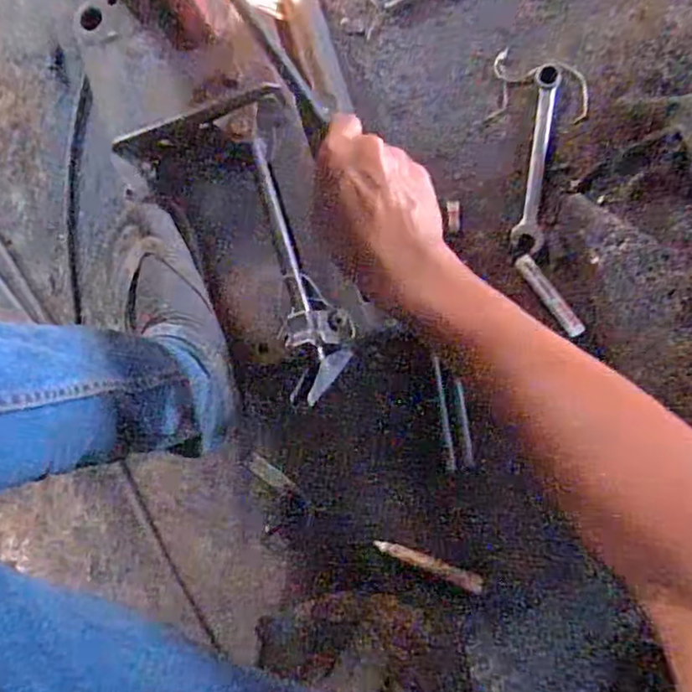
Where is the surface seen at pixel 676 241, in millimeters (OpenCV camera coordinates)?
(315, -99, 596)

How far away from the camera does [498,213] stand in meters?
0.67

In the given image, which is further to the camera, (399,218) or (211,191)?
(211,191)

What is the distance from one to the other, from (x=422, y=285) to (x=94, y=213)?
526mm

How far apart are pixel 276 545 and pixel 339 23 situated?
23.59 inches

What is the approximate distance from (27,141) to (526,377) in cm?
70.9

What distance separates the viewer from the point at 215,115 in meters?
0.60

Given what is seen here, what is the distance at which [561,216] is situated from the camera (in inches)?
25.26

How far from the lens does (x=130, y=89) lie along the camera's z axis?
0.71 meters

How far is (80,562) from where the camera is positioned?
762mm

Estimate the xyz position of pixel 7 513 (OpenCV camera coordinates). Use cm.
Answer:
(-42.4, 21.1, 78.6)

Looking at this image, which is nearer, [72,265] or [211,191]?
[211,191]

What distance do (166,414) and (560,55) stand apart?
549 millimetres

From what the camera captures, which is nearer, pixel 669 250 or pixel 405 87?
pixel 669 250

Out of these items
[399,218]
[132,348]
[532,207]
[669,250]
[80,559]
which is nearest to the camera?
[399,218]

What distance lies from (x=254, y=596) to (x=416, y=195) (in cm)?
50.7

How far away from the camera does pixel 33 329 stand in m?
0.43

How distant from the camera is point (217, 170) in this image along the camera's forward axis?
62.2cm

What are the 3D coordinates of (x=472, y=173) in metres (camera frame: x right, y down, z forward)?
(0.138, -0.187, 0.680)

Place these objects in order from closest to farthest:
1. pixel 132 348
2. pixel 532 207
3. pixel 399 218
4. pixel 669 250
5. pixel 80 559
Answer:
1. pixel 399 218
2. pixel 132 348
3. pixel 669 250
4. pixel 532 207
5. pixel 80 559

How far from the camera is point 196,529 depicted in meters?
0.72

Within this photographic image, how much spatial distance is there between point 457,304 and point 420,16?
1.534 ft

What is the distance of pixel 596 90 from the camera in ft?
2.19
